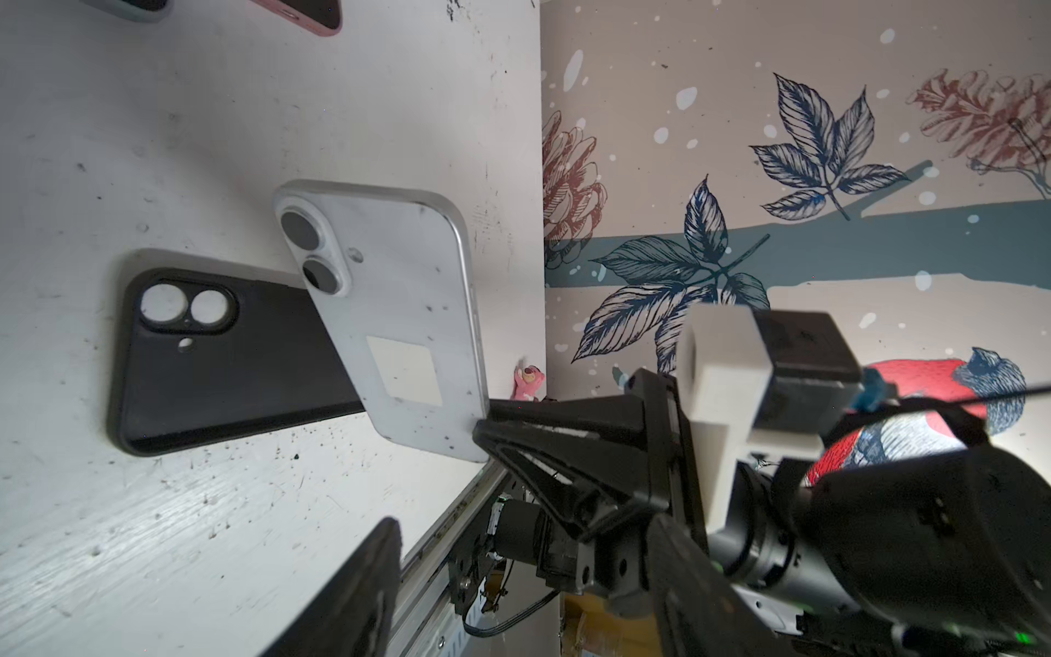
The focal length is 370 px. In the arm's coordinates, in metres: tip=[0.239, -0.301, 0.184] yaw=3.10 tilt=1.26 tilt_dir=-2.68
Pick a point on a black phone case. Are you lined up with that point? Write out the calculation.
Black phone case: pixel (257, 377)
Going straight down, the gripper lands at: (131, 457)
Gap right in the image: about 0.051 m
Gap up in the image: about 0.023 m
Image right, in the arm's axes = (cos(yaw), sin(yaw)) = (cos(3.10), sin(3.10)) = (-0.999, 0.042)
Image up, in the arm's axes = (-sin(yaw), cos(yaw)) = (-0.042, -0.999)
Move = gap right * image right + gap up * image up = 0.051 * (-0.999, 0.042) + 0.023 * (-0.042, -0.999) = (-0.052, -0.021) m
Target = tip + move = (0.239, -0.301) + (-0.052, -0.021) = (0.187, -0.322) m
Length of the move = sqrt((-0.052)^2 + (-0.021)^2) = 0.056 m
Lined up (within 0.02 m)? 0.056 >= 0.02, so no
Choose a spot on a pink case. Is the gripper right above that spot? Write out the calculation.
Pink case: pixel (312, 23)
Going straight down, the gripper lands at: (131, 457)
Gap right in the image: about 0.072 m
Gap up in the image: about 0.213 m
Image right, in the arm's axes = (cos(yaw), sin(yaw)) = (cos(3.10), sin(3.10)) = (-0.999, 0.042)
Image up, in the arm's axes = (-sin(yaw), cos(yaw)) = (-0.042, -0.999)
Move = gap right * image right + gap up * image up = 0.072 * (-0.999, 0.042) + 0.213 * (-0.042, -0.999) = (-0.081, -0.210) m
Target = tip + move = (0.239, -0.301) + (-0.081, -0.210) = (0.158, -0.511) m
Length of the move = sqrt((-0.081)^2 + (-0.210)^2) = 0.225 m
Lined up (within 0.02 m)? 0.225 >= 0.02, so no
